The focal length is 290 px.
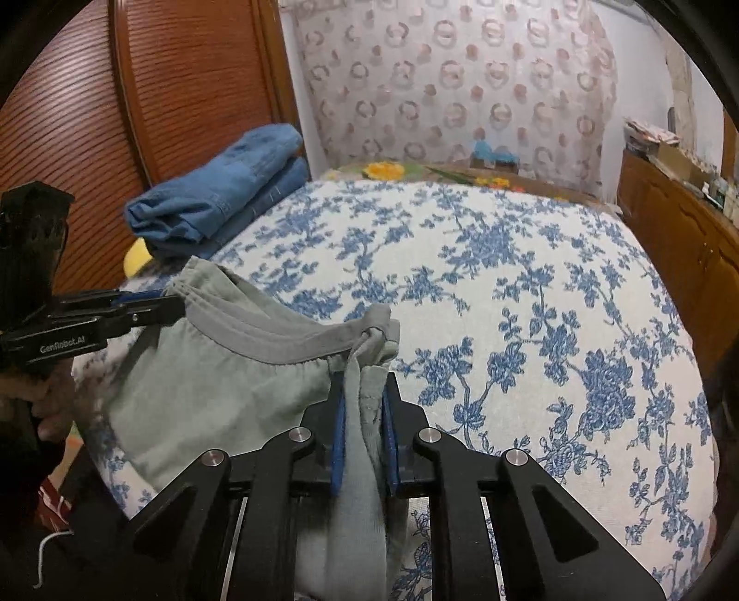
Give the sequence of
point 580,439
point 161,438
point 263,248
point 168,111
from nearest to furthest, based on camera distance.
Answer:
point 580,439 < point 161,438 < point 263,248 < point 168,111

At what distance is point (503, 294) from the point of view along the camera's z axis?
0.199 metres

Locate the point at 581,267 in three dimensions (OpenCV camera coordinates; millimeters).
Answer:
(206, -36, 207)

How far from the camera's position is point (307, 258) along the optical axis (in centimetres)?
27.1

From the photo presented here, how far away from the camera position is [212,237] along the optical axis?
303 mm

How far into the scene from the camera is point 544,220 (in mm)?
274

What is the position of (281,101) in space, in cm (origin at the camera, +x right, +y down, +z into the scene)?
(-38.6, -97.3, 105.5)

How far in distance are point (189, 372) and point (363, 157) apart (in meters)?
2.236

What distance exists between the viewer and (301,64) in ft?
5.180

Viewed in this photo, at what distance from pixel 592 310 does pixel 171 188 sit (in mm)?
475

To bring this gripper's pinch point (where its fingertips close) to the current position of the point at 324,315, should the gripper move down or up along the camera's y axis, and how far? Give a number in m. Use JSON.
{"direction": "up", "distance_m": 0.030}

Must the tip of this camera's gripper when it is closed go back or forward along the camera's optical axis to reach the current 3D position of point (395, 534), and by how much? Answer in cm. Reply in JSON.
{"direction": "back", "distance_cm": 4.5}

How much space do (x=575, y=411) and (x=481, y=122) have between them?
2023 mm

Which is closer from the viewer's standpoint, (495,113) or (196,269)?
(196,269)

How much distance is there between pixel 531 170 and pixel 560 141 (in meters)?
0.321

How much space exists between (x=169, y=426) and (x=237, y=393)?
53mm

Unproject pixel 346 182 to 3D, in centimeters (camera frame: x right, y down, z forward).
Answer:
(-2.6, -19.6, 42.3)

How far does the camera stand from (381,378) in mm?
109

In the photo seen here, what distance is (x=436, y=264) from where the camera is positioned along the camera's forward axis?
23.6 centimetres

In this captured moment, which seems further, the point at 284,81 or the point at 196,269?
the point at 284,81

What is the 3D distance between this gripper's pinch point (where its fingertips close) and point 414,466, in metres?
0.063

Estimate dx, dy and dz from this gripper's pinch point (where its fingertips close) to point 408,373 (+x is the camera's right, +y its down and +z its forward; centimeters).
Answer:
(2.6, 0.3, 3.4)

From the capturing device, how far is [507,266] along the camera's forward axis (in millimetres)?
222

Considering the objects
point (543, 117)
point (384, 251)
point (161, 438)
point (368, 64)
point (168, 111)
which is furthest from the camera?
point (368, 64)

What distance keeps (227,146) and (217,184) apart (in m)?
0.837

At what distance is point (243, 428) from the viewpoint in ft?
0.452
